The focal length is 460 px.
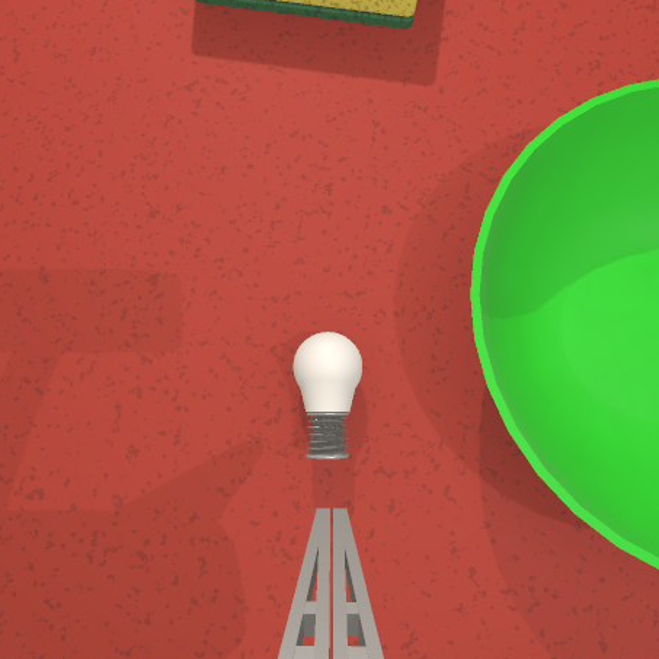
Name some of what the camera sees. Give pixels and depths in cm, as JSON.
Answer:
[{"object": "bulb", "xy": [328, 389], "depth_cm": 16.9}, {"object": "bowl", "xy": [624, 319], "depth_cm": 19.4}]

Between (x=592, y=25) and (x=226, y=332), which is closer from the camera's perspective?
(x=226, y=332)

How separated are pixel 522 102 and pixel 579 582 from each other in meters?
0.212

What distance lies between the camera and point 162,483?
18.6 centimetres

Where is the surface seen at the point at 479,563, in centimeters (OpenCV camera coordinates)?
(5.9, 9.2, 17.9)

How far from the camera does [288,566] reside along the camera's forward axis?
179 mm

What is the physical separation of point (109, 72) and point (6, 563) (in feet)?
0.735

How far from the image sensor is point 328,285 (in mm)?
202

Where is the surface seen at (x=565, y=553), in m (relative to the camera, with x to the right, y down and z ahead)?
(0.093, 0.089, 0.180)

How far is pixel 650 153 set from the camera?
18.7 cm

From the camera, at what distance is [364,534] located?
0.596 feet

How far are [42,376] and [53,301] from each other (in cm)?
3.3

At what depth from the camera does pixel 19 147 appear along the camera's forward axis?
21.6cm

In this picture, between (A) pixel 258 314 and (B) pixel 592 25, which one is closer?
(A) pixel 258 314

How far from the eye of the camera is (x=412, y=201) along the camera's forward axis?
210 millimetres

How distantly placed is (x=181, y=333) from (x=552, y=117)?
0.200 metres

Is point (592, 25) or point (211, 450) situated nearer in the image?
point (211, 450)

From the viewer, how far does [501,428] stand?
0.189 m
